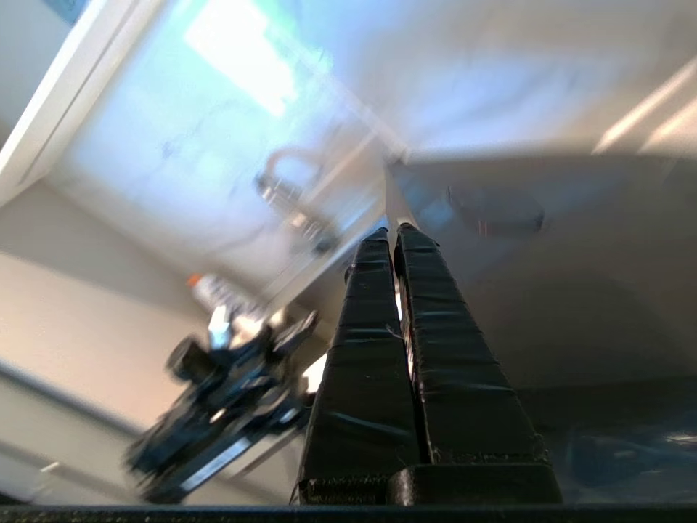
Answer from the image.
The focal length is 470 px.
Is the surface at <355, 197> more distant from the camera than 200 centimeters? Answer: no
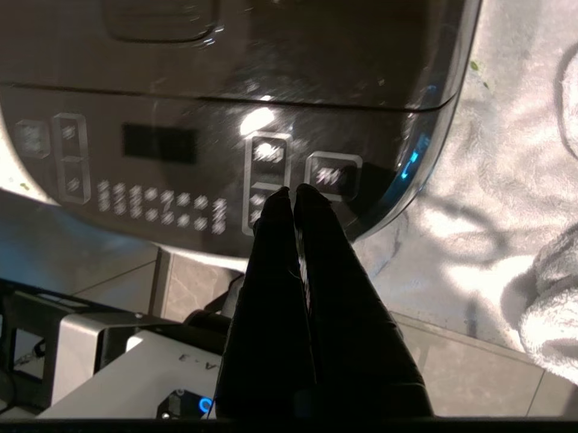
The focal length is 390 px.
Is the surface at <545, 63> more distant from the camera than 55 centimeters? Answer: no
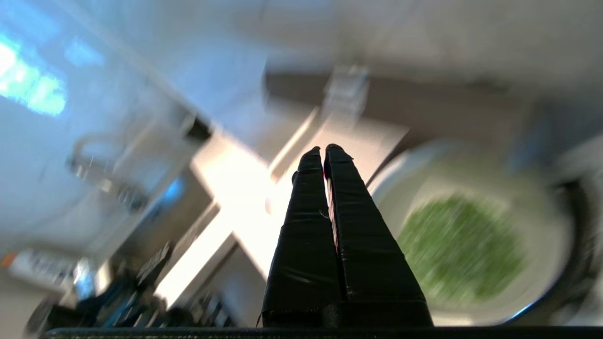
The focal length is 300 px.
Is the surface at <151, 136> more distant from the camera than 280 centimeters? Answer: no
